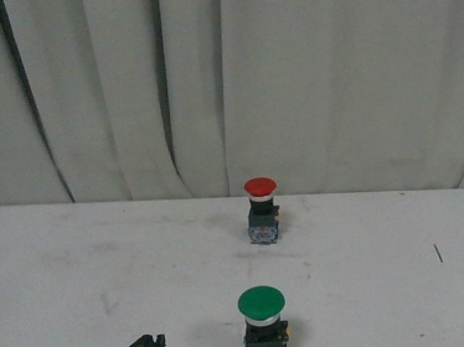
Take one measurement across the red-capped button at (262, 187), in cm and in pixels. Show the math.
Physical size ~ 3.7 cm
Opposite edges: (245, 187), (276, 187)
Apparent size = 276 - 245 = 31 px
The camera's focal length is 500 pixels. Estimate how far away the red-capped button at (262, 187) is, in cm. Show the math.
Depth = focal length * physical size / apparent size = 500 * 3.7 / 31 = 59.7 cm
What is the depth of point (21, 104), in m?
0.622
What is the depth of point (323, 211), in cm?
68.0
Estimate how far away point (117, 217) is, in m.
0.686
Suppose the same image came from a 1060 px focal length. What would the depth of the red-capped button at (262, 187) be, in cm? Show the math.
Depth = focal length * physical size / apparent size = 1060 * 3.7 / 31 = 126.5 cm
